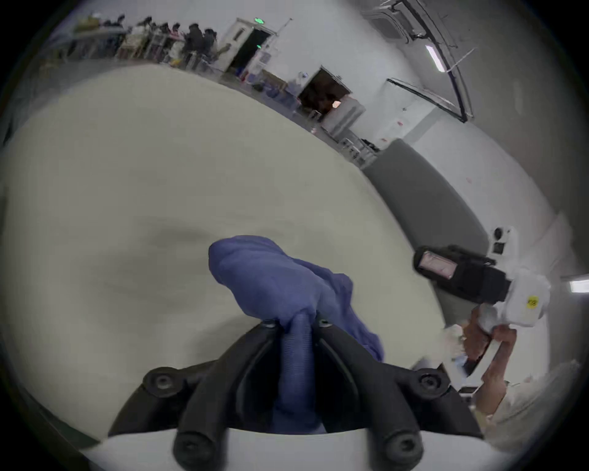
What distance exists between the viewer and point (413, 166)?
110.2cm

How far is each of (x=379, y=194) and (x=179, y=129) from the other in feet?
4.708

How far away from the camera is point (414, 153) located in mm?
1095

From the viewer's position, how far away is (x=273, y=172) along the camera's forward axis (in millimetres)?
443

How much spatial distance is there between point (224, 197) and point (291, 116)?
5321 millimetres

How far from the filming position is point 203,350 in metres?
0.143

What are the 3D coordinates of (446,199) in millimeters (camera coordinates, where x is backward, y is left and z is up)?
(-856, -1010, 243)

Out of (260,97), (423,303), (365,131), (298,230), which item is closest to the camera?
(298,230)

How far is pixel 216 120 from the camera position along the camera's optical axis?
1.422ft

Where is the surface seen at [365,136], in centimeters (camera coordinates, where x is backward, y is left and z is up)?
(-706.2, -338.3, 474.8)

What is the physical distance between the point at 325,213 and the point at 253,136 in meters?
0.352

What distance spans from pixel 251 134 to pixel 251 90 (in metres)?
5.359

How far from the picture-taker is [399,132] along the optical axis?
235.97 inches

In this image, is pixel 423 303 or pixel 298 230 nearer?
pixel 298 230

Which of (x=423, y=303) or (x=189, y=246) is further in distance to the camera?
(x=423, y=303)

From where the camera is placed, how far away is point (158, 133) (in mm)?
260

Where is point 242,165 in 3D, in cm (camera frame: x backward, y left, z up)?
(-37.6, 12.2, 16.5)

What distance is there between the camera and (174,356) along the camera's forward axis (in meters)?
0.119

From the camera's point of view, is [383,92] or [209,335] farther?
[383,92]

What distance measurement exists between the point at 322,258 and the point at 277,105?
5693mm

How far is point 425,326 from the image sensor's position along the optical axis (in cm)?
51.2

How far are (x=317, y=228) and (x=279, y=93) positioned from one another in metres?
6.305

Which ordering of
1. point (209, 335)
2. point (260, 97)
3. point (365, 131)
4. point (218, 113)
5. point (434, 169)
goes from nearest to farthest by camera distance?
point (209, 335), point (218, 113), point (434, 169), point (260, 97), point (365, 131)
